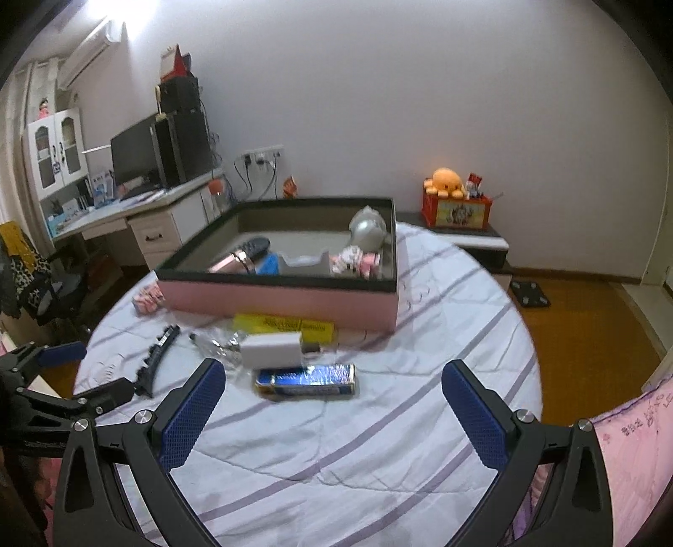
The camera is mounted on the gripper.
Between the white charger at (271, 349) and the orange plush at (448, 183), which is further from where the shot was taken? the orange plush
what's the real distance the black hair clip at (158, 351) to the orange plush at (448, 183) 1177 mm
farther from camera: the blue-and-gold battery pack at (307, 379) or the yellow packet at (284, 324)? the yellow packet
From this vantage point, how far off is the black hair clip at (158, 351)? 215 mm
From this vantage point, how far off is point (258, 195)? 1340 mm
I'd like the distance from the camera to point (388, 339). 225 mm
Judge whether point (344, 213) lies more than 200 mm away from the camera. yes
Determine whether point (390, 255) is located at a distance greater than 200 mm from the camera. yes
